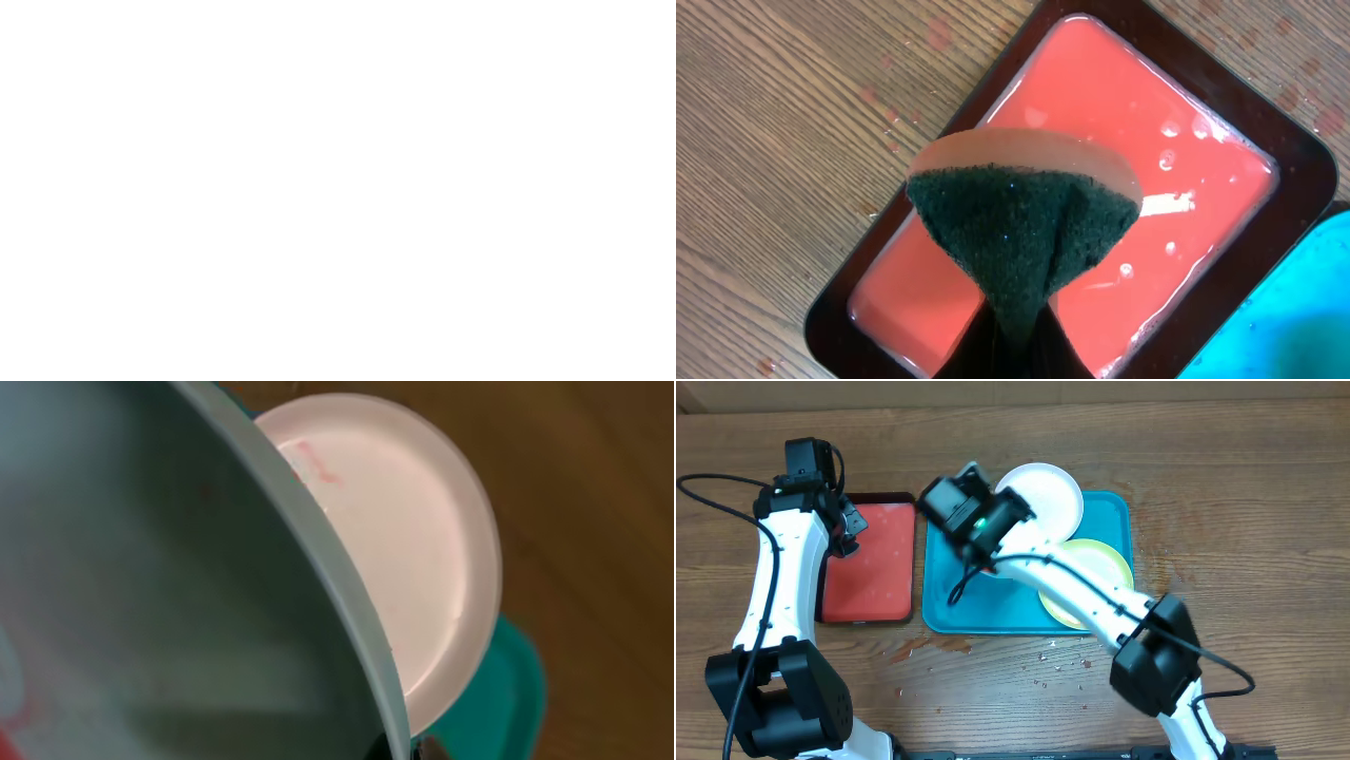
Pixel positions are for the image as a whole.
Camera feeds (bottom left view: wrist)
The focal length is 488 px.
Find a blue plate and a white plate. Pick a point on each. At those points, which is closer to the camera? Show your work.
Blue plate: at (126, 615), depth ≈ 12.7 cm
White plate: at (410, 571), depth ≈ 28.0 cm
Comparison: 12.7 < 28.0
Answer: blue plate
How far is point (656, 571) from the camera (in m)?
0.52
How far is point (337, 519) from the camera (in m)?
0.26
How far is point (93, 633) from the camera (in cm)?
13.1
